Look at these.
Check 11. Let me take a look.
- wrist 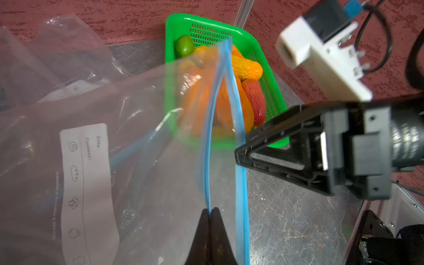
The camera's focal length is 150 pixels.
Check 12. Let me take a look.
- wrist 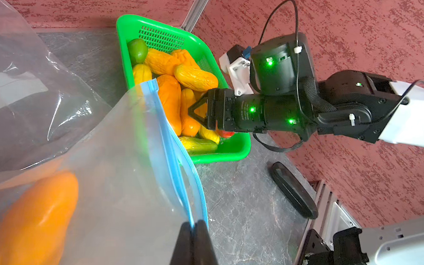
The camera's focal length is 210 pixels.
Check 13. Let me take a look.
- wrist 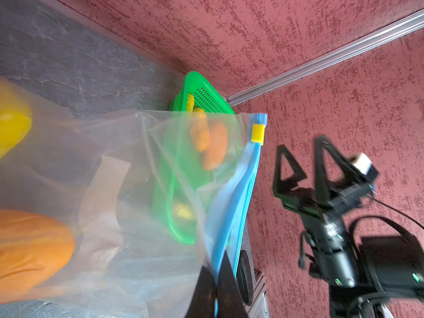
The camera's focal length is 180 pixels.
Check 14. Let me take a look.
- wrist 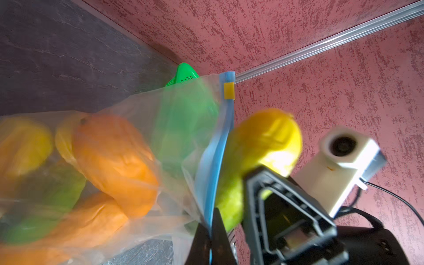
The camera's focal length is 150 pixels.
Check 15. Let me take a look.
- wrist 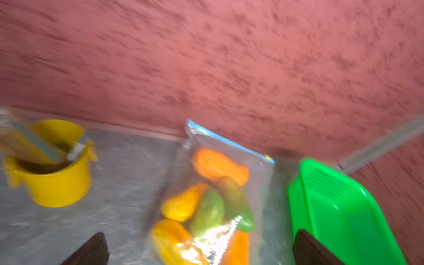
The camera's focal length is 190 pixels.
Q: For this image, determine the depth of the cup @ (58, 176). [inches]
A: The camera's distance to the cup @ (58, 176) comes out to 10.0 in.
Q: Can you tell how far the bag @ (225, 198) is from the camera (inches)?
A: The z-distance from the camera to the bag @ (225, 198) is 15.3 in.
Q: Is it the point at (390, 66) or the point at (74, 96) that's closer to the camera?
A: Looking at the point at (390, 66) and the point at (74, 96), what sits nearer the lens is the point at (74, 96).
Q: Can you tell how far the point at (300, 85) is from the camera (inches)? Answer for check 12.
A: The camera sees the point at (300, 85) at a depth of 10.7 in.
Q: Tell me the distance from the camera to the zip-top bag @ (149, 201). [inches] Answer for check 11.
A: Relative to the camera, the zip-top bag @ (149, 201) sits at a depth of 10.3 in.
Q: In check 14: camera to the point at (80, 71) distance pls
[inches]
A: The z-distance from the camera to the point at (80, 71) is 12.0 in.
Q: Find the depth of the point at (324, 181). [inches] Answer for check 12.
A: Measured from the camera, the point at (324, 181) is 29.9 in away.
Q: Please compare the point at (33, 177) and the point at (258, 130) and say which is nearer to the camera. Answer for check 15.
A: Out of the point at (33, 177) and the point at (258, 130), closest to the camera is the point at (33, 177).
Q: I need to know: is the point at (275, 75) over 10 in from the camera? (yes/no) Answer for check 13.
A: Yes.
